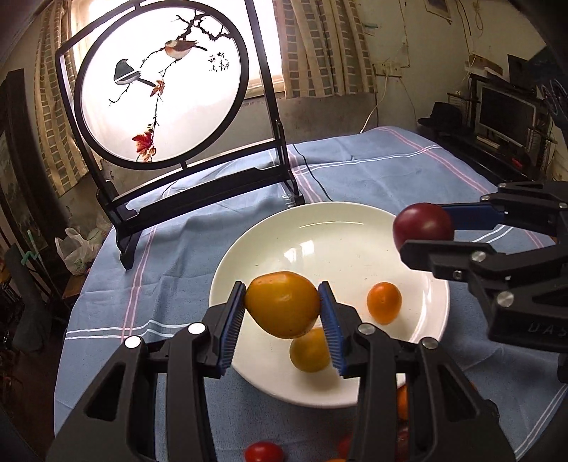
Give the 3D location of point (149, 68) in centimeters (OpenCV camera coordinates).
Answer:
(-20.0, -25.2, 21.3)

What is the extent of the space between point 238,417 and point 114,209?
0.40 metres

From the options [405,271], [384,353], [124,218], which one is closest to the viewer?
[384,353]

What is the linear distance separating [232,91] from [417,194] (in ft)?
1.20

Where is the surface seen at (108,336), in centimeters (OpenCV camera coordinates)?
(-25.1, 14.9, 21.6)

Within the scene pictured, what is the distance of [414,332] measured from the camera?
0.17m

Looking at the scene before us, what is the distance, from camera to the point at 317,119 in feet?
3.19

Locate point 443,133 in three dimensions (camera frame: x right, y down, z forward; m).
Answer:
(0.901, -0.554, 0.867)

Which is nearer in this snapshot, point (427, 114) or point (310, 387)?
point (310, 387)

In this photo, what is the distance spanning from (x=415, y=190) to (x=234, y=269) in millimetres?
343

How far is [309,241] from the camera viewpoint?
0.29 metres

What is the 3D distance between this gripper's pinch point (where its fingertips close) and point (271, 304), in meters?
0.03

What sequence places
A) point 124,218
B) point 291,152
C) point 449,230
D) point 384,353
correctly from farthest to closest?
point 291,152 → point 124,218 → point 449,230 → point 384,353

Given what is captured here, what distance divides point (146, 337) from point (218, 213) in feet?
0.84

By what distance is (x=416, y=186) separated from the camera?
0.35 m

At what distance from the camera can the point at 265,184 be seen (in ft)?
1.27

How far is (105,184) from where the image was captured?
11.88 inches

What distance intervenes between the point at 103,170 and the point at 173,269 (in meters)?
1.07

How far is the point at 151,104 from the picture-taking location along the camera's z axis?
9.90 inches

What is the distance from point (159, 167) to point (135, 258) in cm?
17.5

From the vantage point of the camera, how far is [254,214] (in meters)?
0.38

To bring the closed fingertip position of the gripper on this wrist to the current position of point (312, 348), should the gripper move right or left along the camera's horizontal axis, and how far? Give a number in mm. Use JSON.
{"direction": "right", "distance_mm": 25}

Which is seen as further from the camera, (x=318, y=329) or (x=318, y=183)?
(x=318, y=183)

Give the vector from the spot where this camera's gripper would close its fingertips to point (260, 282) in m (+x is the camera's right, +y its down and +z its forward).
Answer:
(-0.010, -0.009, -0.019)

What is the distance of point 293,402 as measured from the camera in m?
0.13

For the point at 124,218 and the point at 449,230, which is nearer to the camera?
the point at 449,230

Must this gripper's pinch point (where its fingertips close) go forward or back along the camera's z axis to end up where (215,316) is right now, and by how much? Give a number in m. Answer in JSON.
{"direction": "back", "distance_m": 0.040}
